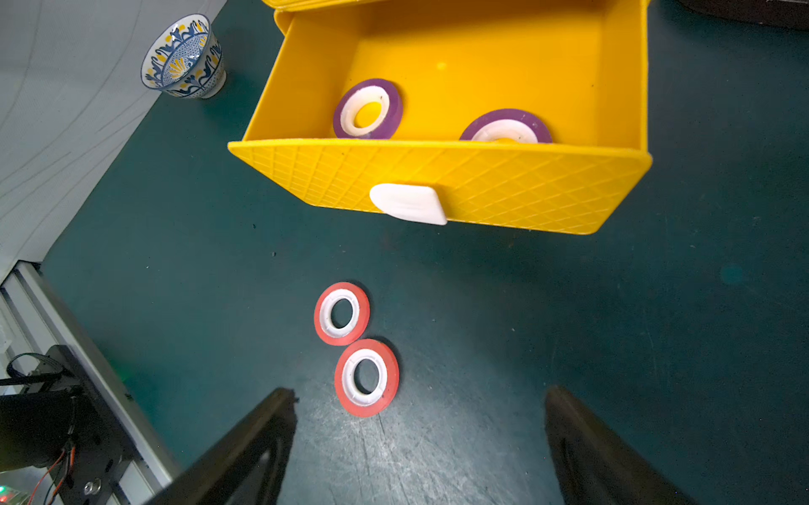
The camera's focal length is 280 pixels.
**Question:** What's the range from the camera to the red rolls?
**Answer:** ~256 millimetres

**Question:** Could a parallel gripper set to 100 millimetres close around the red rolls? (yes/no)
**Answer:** yes

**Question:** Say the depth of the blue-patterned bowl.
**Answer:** ~424 millimetres

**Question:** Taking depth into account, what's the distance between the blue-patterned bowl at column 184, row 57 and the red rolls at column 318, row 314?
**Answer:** ~446 millimetres

